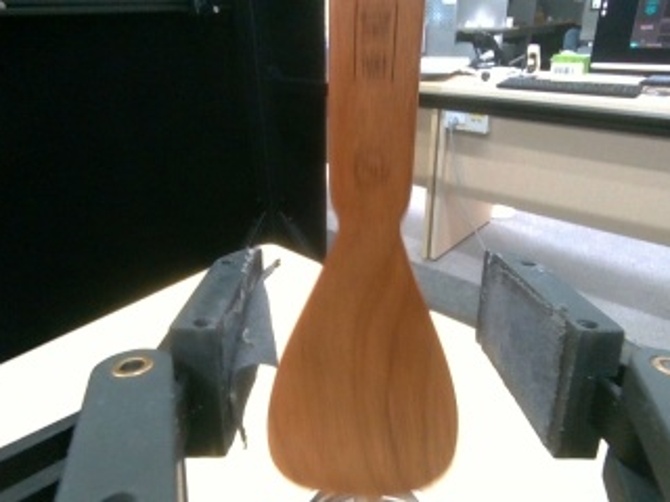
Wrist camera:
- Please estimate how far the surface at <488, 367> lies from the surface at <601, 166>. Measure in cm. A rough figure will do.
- That's roughly 88 centimeters.
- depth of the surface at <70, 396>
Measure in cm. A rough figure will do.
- Looks like 49 centimeters.
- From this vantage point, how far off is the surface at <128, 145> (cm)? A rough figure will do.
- 127 centimeters, roughly.
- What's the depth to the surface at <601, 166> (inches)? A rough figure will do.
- Estimated at 45 inches.
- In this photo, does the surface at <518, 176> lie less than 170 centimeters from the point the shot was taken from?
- Yes.
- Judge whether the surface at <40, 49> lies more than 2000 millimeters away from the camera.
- No.
